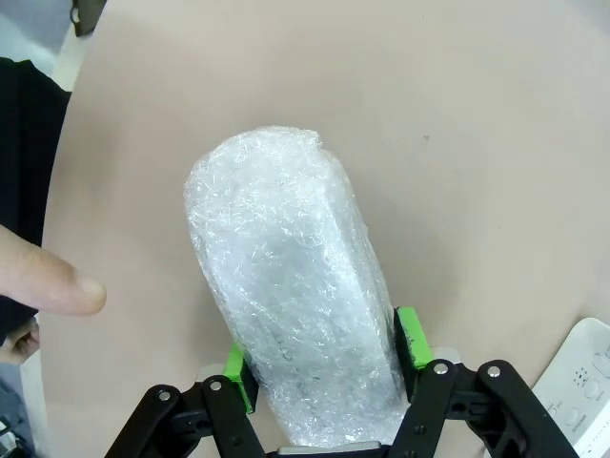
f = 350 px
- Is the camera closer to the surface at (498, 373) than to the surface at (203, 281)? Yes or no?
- Yes.
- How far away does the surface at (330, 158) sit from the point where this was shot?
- 11.1 centimeters.
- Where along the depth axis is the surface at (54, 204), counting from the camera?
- 20.0 centimeters.
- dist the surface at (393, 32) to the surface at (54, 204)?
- 24.5 centimeters.
